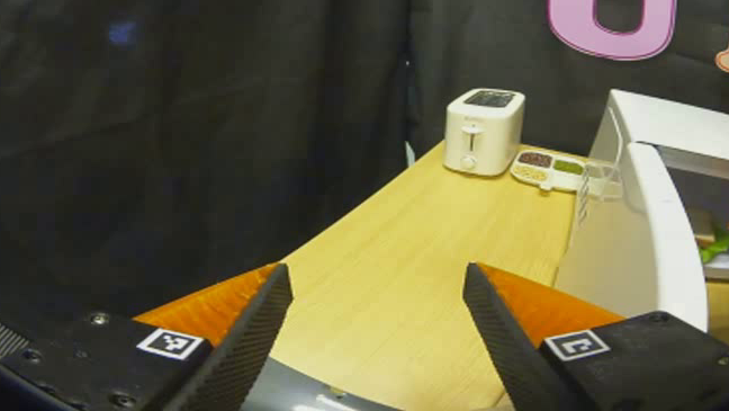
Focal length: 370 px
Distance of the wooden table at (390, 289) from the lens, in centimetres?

44.1

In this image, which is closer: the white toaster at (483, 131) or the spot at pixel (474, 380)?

spot at pixel (474, 380)

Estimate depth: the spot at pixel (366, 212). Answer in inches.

23.1

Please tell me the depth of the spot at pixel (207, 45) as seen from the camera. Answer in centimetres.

48.9

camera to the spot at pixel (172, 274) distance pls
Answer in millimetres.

626

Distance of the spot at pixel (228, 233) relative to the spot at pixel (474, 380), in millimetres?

548

